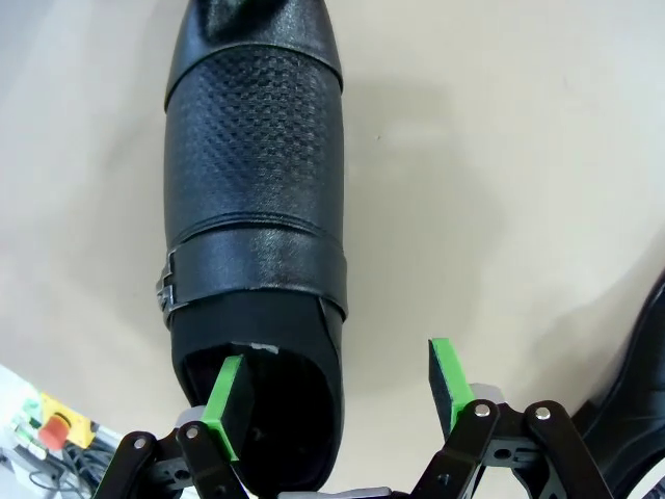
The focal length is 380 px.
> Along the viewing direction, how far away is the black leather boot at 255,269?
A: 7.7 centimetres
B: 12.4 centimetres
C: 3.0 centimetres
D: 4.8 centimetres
B: 12.4 centimetres
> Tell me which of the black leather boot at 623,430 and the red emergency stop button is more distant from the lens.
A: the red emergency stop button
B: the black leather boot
A: the red emergency stop button
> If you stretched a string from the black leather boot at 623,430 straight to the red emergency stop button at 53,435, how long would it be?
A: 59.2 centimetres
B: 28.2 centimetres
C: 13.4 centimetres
A: 59.2 centimetres
